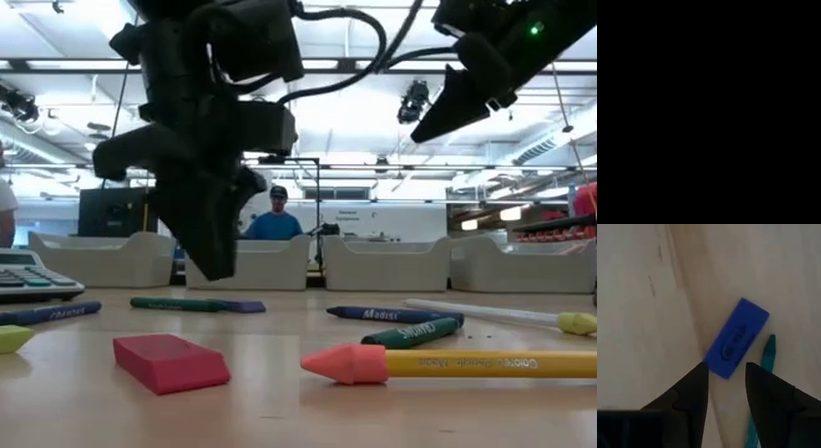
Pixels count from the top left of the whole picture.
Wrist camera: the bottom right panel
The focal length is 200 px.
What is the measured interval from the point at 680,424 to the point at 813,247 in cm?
12.9

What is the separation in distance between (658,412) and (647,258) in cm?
11.9

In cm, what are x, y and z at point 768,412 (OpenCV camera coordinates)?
(2.2, 2.8, 7.3)

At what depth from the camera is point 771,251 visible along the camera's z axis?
12.5 cm

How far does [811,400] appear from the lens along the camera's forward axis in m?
0.064

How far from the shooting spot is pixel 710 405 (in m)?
0.138

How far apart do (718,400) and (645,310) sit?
7.8cm

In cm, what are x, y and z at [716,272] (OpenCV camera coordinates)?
(0.5, -4.0, 12.9)

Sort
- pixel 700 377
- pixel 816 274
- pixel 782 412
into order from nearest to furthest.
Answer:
pixel 782 412 → pixel 700 377 → pixel 816 274

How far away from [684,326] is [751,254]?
63 mm

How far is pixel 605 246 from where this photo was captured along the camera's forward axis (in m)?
0.133

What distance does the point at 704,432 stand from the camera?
0.140m

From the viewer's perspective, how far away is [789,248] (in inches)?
4.89

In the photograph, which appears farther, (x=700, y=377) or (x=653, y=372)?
(x=653, y=372)

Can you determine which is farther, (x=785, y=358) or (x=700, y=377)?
(x=785, y=358)

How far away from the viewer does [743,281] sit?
0.421 feet

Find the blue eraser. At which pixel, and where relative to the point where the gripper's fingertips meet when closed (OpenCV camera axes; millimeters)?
(736, 346), offset (5, -14, 18)

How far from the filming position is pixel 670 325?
135mm
